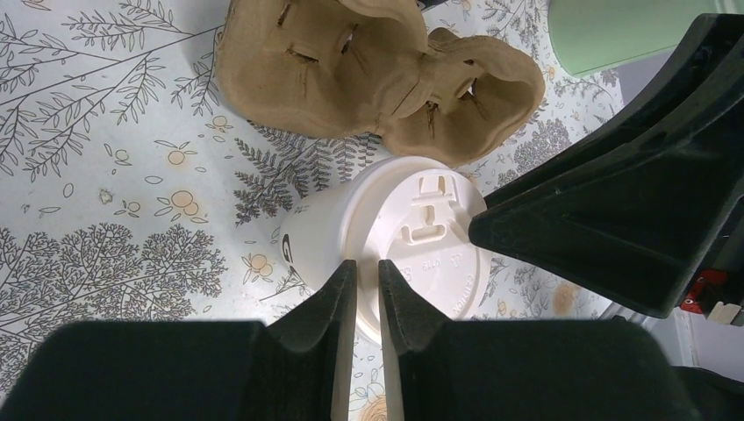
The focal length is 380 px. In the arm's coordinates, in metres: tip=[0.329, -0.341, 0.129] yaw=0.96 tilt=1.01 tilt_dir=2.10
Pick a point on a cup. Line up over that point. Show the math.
Cup: pixel (396, 215)
Spot straight below the gripper: (309, 251)
Offset right in the image ≈ 0.011 m
Offset up in the image ≈ 0.019 m
Image right, in the arm's axes = (cos(yaw), sin(yaw)) = (cos(0.96), sin(0.96)) = (0.574, 0.819)
Image up, in the arm's axes = (-sin(yaw), cos(yaw)) = (-0.819, 0.574)
Move = offset right × image right + offset up × image up = 0.011 × (0.574, 0.819) + 0.019 × (-0.819, 0.574) = (-0.009, 0.020) m
Target = tip + move = (0.329, -0.341) + (-0.009, 0.020) = (0.320, -0.321) m
Distance to move = √((-0.009)² + 0.020²) = 0.022 m
Already lined up (within 0.02 m)? 0.022 ≥ 0.02, so no
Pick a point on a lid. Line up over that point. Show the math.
Lid: pixel (427, 208)
Spot straight below the gripper: (309, 251)
Offset right in the image ≈ 0.031 m
Offset up in the image ≈ 0.022 m
Image right, in the arm's axes = (cos(yaw), sin(yaw)) = (cos(0.96), sin(0.96)) = (0.574, 0.819)
Image up, in the arm's axes = (-sin(yaw), cos(yaw)) = (-0.819, 0.574)
Move = offset right × image right + offset up × image up = 0.031 × (0.574, 0.819) + 0.022 × (-0.819, 0.574) = (0.000, 0.038) m
Target = tip + move = (0.329, -0.341) + (0.000, 0.038) = (0.329, -0.303) m
Distance to move = √(0.000² + 0.038²) = 0.038 m
Already lined up (within 0.02 m)? 0.038 ≥ 0.02, so no
